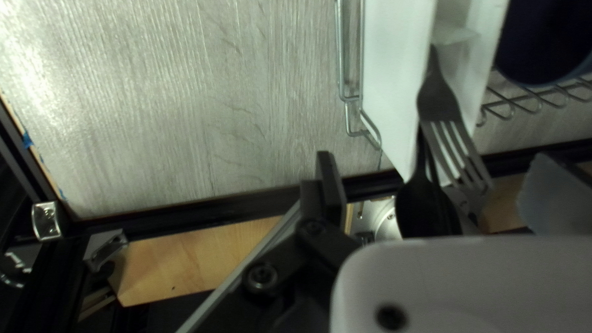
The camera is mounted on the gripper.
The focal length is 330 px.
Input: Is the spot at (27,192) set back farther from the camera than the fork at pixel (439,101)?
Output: Yep.
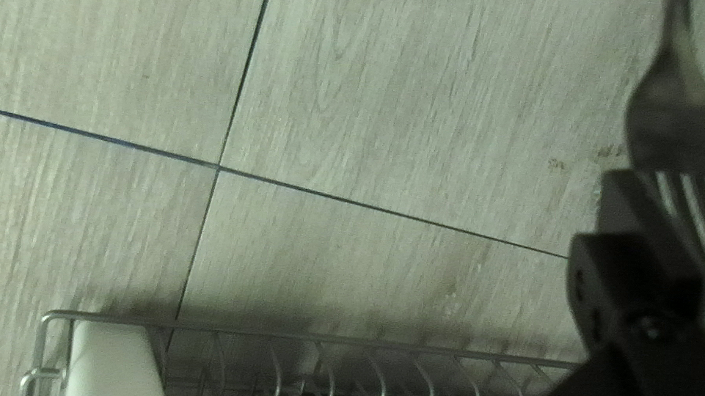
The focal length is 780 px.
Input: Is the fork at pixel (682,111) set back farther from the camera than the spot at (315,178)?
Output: Nope.
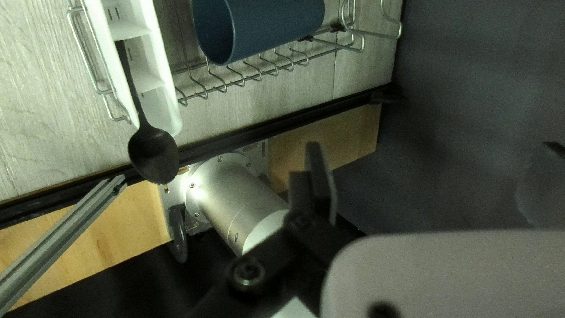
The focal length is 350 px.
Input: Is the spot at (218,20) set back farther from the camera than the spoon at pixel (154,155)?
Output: Yep.
